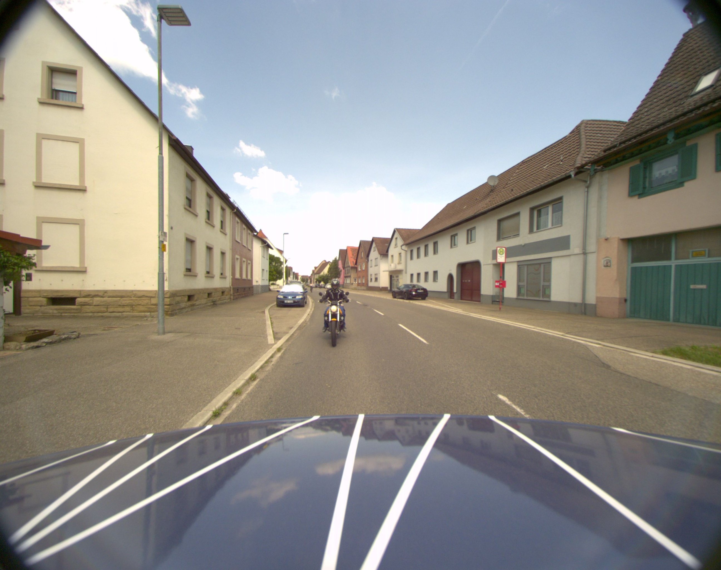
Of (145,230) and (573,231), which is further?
(573,231)

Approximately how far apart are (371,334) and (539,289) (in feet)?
32.3

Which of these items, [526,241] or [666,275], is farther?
[526,241]

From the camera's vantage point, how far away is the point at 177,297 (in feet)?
34.5

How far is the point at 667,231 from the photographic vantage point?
26.3ft

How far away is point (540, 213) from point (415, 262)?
1577cm

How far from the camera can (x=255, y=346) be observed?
6.58 meters

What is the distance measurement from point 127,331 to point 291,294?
28.3ft

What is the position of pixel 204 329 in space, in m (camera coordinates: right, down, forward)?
(-5.28, 1.39, 8.49)

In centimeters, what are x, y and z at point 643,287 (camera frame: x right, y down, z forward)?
(987, 1, 886)

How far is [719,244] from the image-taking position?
7253 millimetres

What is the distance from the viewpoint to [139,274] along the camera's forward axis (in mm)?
9521

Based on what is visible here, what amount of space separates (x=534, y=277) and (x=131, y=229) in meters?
17.9

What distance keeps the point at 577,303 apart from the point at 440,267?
12703 mm

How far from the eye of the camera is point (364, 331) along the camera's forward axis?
8.75 metres

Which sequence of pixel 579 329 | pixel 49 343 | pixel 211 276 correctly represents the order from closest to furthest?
pixel 49 343 < pixel 579 329 < pixel 211 276

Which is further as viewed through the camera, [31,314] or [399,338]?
[31,314]

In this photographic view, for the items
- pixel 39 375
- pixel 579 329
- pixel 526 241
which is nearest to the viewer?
pixel 39 375

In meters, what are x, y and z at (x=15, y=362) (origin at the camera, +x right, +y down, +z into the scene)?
(-6.53, 1.40, 4.77)

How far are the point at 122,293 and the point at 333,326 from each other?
347 inches

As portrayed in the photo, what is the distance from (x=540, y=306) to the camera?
12.6 m

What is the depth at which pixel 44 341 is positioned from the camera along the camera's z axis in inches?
222

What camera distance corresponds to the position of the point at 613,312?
9.44 meters
